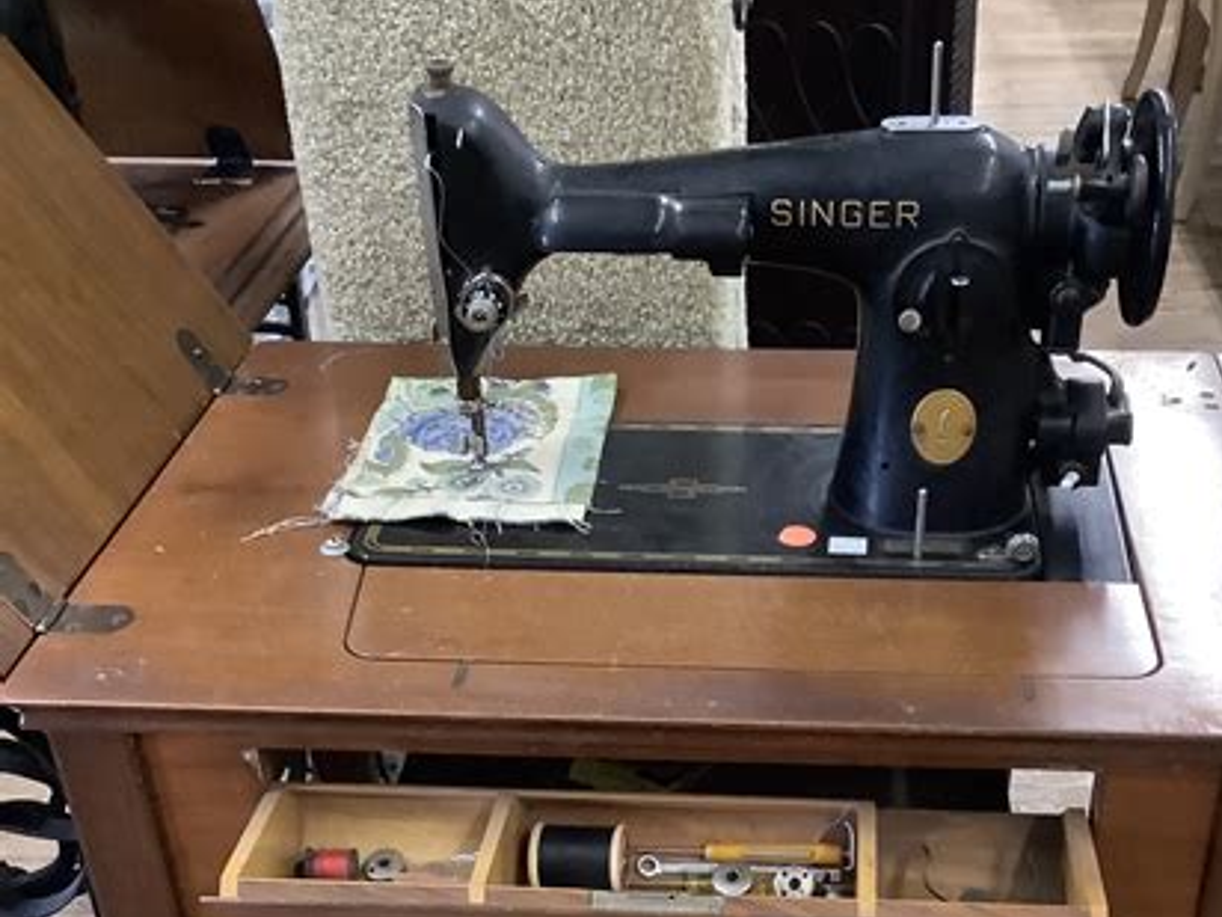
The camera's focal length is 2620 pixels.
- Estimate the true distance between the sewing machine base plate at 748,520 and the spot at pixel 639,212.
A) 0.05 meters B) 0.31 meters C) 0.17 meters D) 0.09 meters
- C) 0.17 meters
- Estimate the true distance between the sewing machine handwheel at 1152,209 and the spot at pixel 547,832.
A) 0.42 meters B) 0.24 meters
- A) 0.42 meters
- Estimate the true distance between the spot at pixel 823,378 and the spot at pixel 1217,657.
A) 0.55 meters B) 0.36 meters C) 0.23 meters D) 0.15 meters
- B) 0.36 meters
